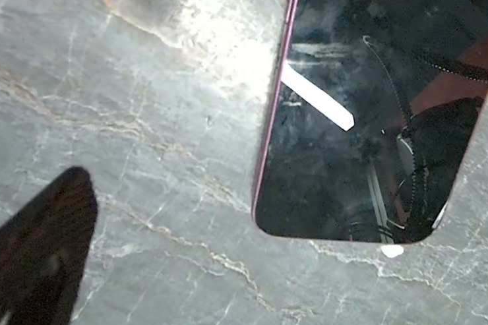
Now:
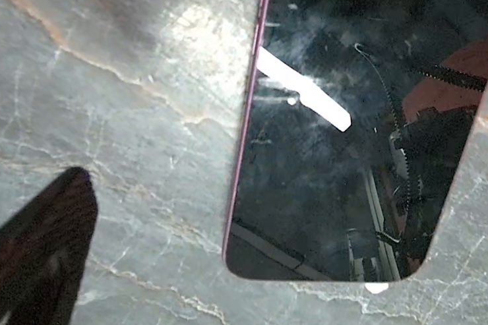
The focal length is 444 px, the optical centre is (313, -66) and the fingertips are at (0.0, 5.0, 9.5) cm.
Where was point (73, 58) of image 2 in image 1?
[122, 22]
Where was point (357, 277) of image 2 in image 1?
[376, 238]
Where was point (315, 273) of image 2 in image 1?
[337, 232]
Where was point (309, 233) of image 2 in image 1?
[333, 193]
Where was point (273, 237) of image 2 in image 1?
[300, 195]
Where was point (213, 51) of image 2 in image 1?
[249, 19]
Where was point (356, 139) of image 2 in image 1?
[379, 104]
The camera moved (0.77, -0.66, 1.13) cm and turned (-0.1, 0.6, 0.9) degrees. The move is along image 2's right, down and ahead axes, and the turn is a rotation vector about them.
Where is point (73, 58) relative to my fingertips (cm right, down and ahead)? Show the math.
In image 1: (122, 22)
Lens distortion: small
Without the rotation = (122, 22) rotated by (0.1, -0.6, -0.9) degrees = (118, 25)
Shift in x = 118 - 73 = 45 px
Pixels from centre = 118 - 313 = -195 px
Depth = (focal length * move right - pixels from centre * move ahead) / shift = (444 * 0.77 - (-195) * 1.13) / 45 = (341.88 - (-220.35)) / 45 = 562.23 / 45 = 12.5 cm
Right of the camera: about -6.8 cm
Down from the camera: about 3.3 cm
Offset = (right, down, depth) - fingertips = (-6.8, 3.3, 12.5) - (0.0, 5.0, 9.5) = (-6.8, -1.7, 3.0) cm
Is that point where the fingertips would close? no
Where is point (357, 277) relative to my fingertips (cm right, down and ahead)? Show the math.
In image 1: (376, 238)
Lens distortion: small
Without the rotation = (376, 238) rotated by (0.1, -0.6, -0.9) degrees = (376, 235)
Shift in y = 235 - 277 = -42 px
Pixels from centre = 235 - (-66) = 301 px
Depth = (focal length * move down - pixels from centre * move ahead) / shift = (444 * (-0.66) - 301 * 1.13) / (-42) = (-293.04 - 340.13) / (-42) = -633.17 / (-42) = 15.1 cm
Right of the camera: about 1.5 cm
Down from the camera: about 11.0 cm
Offset = (right, down, depth) - fingertips = (1.5, 11.0, 15.1) - (0.0, 5.0, 9.5) = (1.5, 6.0, 5.6) cm
Is that point where the fingertips would close? no
